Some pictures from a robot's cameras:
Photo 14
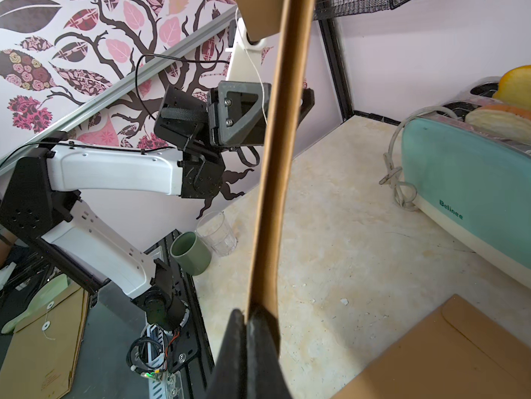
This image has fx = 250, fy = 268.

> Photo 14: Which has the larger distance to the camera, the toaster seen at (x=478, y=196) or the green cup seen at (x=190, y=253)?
the green cup
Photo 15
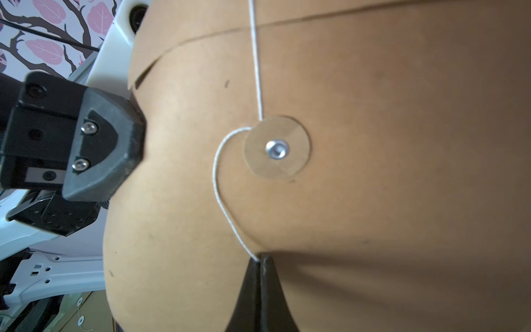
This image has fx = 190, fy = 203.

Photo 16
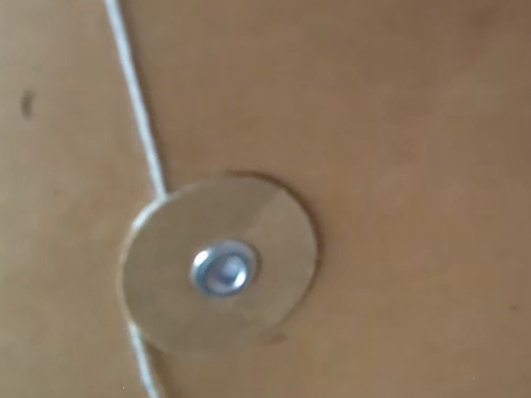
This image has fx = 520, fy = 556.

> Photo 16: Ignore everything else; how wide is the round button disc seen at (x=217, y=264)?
28 mm
